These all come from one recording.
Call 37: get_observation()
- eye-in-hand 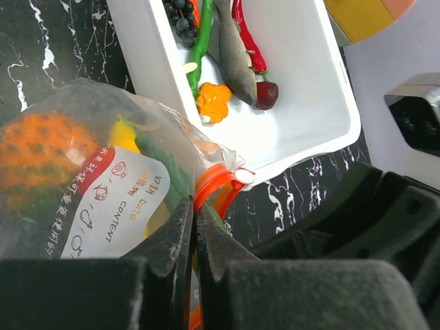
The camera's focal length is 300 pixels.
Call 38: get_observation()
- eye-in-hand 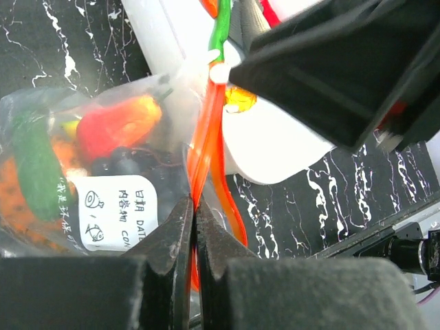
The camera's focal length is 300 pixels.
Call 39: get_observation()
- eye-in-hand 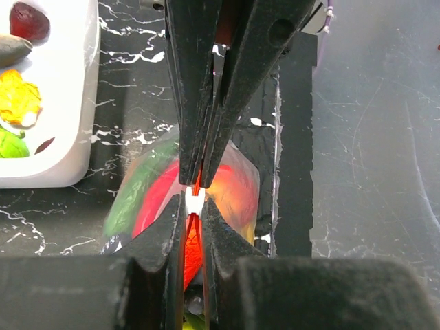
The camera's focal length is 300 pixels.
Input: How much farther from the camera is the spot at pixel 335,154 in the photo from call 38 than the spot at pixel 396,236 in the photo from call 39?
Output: 135 millimeters
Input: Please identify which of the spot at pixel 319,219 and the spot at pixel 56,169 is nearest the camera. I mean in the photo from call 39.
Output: The spot at pixel 56,169
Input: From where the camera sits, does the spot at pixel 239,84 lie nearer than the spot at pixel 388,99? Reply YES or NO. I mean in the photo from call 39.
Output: YES
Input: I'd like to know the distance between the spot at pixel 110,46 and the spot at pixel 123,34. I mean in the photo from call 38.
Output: 27 millimeters
